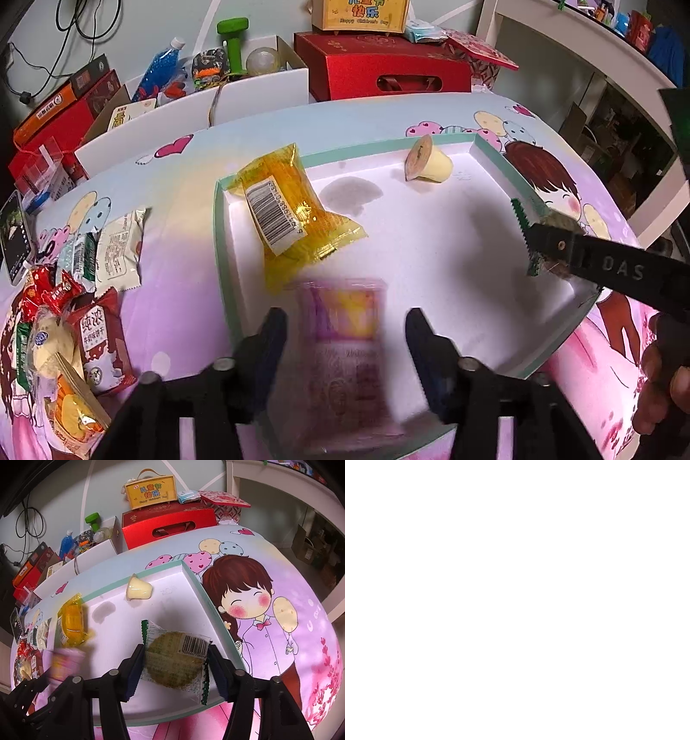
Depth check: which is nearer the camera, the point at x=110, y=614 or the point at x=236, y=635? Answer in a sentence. The point at x=236, y=635 sits closer.
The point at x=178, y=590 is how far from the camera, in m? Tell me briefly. Looks like 0.234 m.
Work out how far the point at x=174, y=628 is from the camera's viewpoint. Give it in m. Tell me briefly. Looks like 0.199 m.
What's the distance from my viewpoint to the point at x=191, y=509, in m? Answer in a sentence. I'd say 0.367 m.
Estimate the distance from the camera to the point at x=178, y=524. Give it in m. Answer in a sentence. It's about 0.383 m away.
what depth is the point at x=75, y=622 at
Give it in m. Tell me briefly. 0.187 m, roughly.
